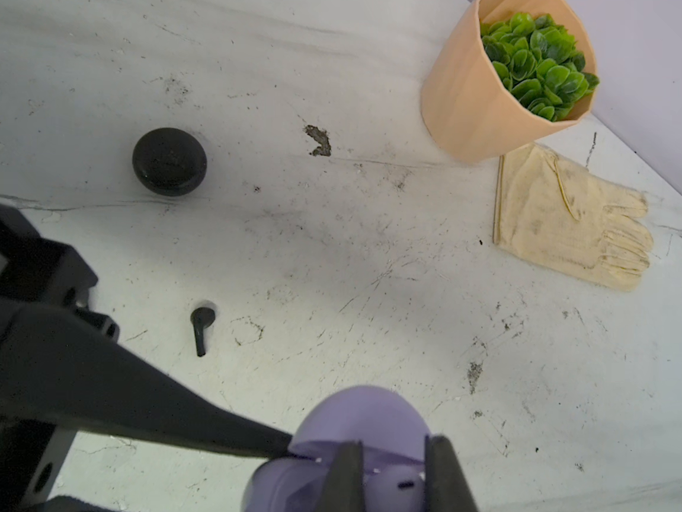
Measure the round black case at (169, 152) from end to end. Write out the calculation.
True size ≈ 4.9 cm
Endpoints: (169, 127), (169, 196)
Size in pixels = 196 - 127 = 69 px
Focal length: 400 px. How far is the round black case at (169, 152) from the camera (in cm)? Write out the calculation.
Distance from the camera = focal length · true size / size in pixels = 400 · 4.9 / 69 = 28.4 cm
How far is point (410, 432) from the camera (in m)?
0.111
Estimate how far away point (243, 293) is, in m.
0.314
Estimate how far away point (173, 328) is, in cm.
28.9
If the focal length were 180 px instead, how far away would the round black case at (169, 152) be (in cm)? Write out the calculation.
Distance from the camera = focal length · true size / size in pixels = 180 · 4.9 / 69 = 12.8 cm
